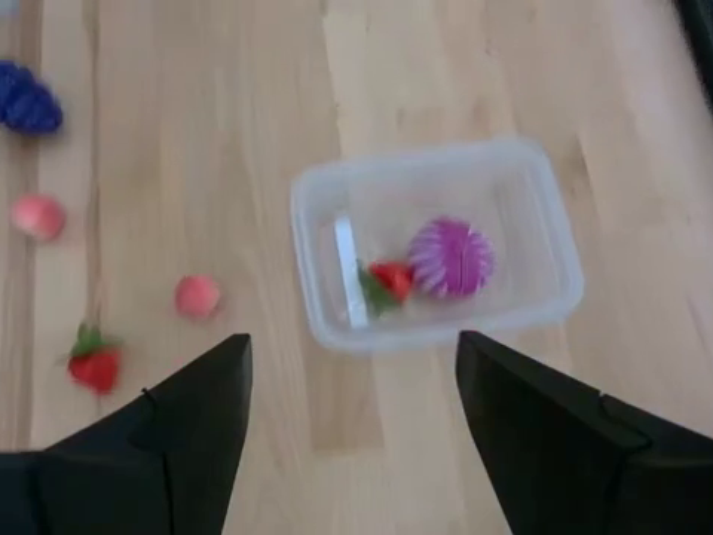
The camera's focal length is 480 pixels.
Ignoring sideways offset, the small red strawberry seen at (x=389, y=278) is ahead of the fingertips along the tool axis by 20.0 cm.
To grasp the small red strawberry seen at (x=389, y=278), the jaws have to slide right.
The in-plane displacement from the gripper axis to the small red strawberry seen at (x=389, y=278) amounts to 4.4 cm to the right and 6.2 cm down.
